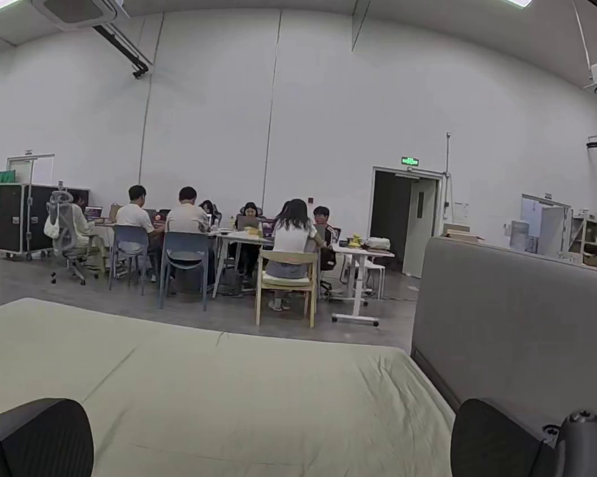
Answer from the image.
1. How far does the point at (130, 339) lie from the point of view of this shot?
About 1.12 m.
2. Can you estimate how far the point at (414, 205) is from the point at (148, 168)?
The distance is about 5.80 m.
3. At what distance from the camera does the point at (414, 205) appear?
Roughly 7.03 m from the viewpoint.
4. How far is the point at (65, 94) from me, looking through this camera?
I'd say 5.77 m.
